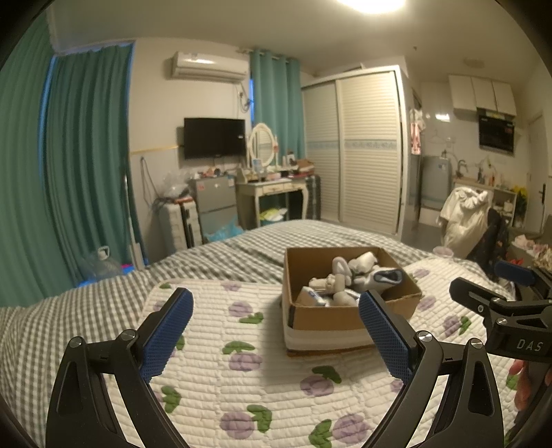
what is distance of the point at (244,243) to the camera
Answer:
68.3cm
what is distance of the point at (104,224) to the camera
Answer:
153.4cm
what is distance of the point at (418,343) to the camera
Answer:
6.1cm
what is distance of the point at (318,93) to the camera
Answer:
241.6cm
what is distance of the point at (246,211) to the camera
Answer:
225.4cm
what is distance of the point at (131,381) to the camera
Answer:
4.3cm
